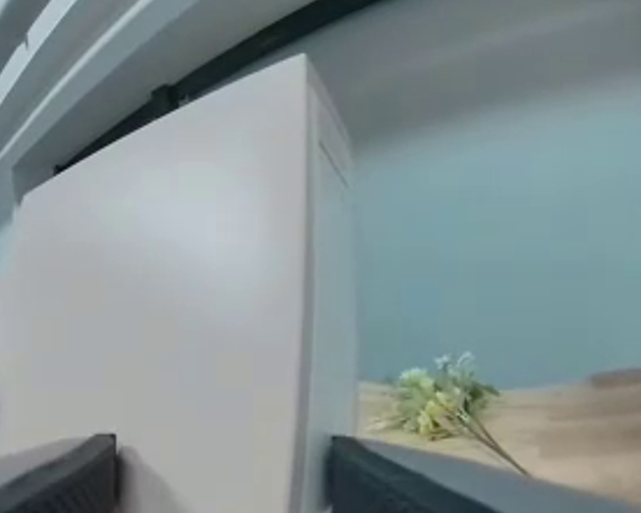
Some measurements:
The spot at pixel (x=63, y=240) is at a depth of 11.9 centimetres.
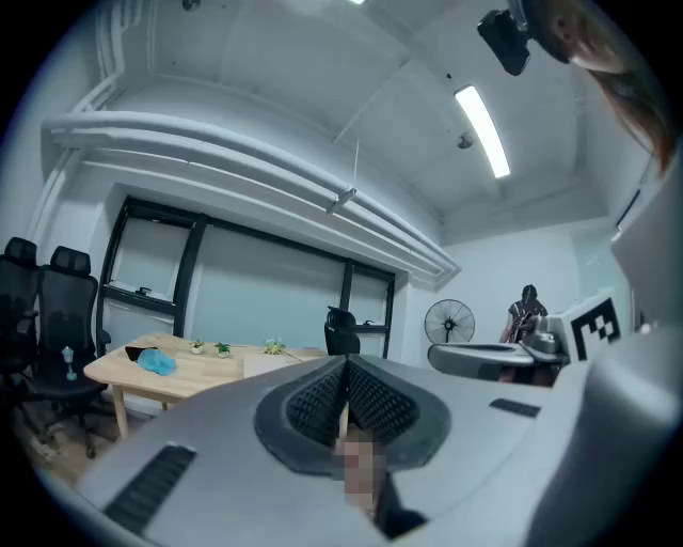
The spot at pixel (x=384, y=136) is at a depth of 164.5 centimetres.
